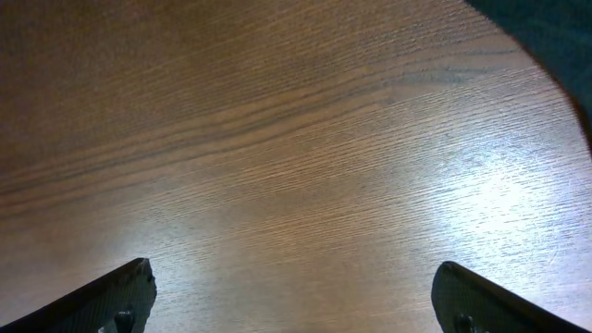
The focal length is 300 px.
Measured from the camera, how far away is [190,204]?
0.241m

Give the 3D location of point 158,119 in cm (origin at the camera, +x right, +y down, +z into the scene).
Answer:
(-9.8, -3.3, 21.7)

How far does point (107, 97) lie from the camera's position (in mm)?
214

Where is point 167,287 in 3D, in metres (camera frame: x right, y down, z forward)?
(-0.117, 0.114, 0.278)

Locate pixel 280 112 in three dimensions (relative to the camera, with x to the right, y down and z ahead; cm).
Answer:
(-0.9, -3.6, 20.5)

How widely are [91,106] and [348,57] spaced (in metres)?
0.187

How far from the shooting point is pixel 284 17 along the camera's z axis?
0.601ft

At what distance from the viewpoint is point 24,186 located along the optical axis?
25.2 cm

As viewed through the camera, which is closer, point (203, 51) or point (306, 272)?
point (203, 51)

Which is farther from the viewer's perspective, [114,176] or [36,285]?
[36,285]

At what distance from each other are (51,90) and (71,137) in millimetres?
36

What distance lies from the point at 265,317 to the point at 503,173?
0.231m

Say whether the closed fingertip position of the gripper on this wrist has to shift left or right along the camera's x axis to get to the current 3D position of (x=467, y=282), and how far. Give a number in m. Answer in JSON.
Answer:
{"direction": "right", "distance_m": 0.046}

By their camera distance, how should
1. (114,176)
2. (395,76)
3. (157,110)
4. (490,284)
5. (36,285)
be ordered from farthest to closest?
(36,285)
(114,176)
(157,110)
(395,76)
(490,284)

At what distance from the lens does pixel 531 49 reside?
0.175m

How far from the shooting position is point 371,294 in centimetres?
25.6

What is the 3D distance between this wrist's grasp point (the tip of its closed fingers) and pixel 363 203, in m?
0.140

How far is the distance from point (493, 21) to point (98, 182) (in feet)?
0.984

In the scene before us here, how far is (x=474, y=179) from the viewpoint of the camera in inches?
8.24

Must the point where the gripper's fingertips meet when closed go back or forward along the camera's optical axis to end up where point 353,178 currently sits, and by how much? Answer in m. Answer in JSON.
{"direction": "forward", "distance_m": 0.123}

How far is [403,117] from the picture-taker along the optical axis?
0.651 ft

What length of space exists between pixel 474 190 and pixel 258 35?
0.597 feet

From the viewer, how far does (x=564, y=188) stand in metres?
0.205

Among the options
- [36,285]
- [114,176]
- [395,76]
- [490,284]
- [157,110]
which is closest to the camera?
[490,284]

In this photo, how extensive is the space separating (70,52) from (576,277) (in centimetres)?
40.8

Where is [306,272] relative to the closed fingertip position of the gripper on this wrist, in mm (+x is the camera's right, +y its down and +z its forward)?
(11, 56, 160)

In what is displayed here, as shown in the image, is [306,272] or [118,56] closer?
[118,56]
